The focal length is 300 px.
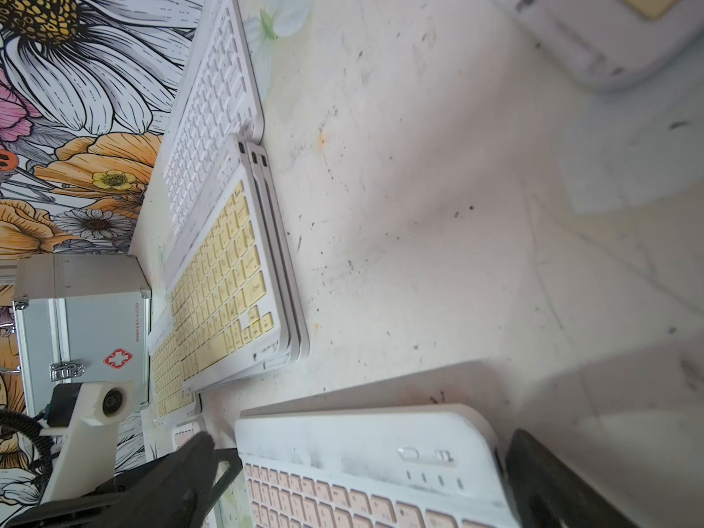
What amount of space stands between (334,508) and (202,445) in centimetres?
11.1

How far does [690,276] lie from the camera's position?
0.071 meters

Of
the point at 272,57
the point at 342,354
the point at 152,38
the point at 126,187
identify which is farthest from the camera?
the point at 126,187

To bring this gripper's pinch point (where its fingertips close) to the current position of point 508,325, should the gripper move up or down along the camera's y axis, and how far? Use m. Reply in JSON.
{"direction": "up", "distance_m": 0.034}

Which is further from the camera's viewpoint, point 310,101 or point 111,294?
point 111,294

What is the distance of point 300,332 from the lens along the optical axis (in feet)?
0.617

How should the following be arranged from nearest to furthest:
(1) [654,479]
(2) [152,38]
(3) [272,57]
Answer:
1. (1) [654,479]
2. (3) [272,57]
3. (2) [152,38]

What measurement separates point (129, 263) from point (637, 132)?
71.1 cm

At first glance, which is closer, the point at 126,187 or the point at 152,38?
the point at 152,38

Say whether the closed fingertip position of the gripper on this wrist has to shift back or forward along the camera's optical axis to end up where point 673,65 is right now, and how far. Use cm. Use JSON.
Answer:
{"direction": "back", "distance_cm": 2.0}

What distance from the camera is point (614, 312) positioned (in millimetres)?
82

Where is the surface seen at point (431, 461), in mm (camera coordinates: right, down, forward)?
(31, 72, 112)

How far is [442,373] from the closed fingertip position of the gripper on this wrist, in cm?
4.6

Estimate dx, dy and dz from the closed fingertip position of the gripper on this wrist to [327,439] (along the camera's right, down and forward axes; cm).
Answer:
(-1.7, 3.6, 6.7)

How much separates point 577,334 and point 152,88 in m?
0.490

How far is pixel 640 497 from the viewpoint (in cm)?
7.8

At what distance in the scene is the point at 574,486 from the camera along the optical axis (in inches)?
2.58

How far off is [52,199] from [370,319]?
2.112ft

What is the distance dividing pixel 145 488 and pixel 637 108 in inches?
6.06

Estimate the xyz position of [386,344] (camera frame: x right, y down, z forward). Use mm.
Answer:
(17, 37, 142)

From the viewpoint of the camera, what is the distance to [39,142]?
1.355ft

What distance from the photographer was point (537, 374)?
0.096 m

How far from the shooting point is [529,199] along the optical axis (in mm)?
97

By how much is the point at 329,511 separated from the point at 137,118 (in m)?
0.491

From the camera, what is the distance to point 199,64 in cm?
30.5

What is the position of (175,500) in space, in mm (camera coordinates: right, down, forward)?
(-45, 56, 74)

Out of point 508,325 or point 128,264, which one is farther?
point 128,264
